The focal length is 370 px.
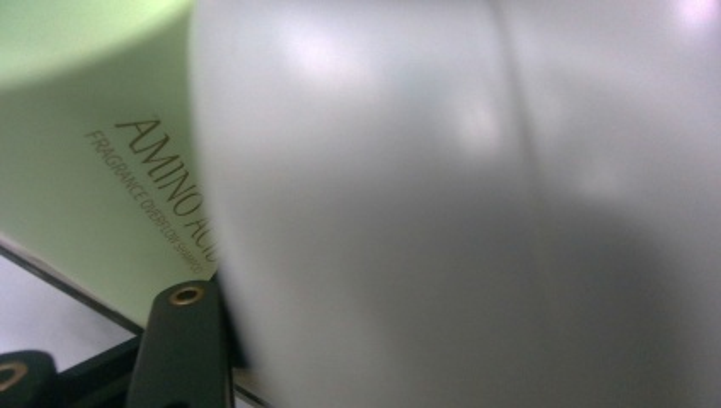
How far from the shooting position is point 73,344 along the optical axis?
211 mm

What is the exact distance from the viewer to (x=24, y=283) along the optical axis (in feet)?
0.767

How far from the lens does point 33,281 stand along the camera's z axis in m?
0.235

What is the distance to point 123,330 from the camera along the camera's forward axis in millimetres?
215

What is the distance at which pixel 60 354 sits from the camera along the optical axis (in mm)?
208
